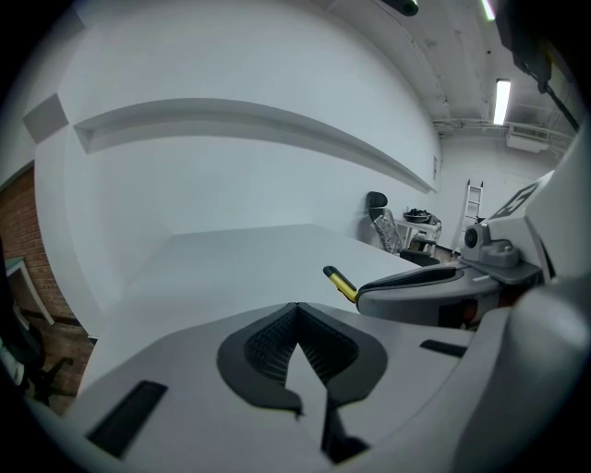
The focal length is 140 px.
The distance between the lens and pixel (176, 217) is 0.68 meters.
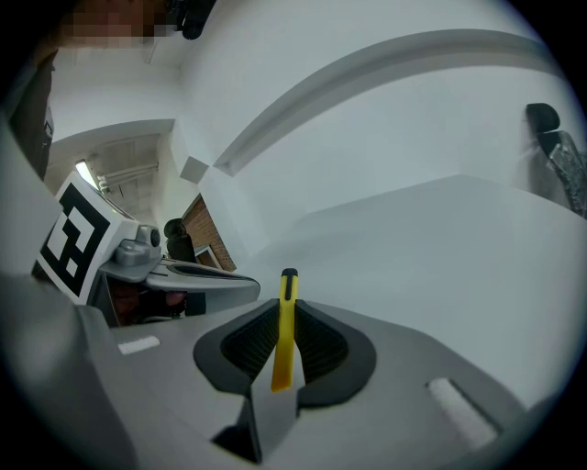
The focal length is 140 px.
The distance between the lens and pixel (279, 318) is 0.10 meters.
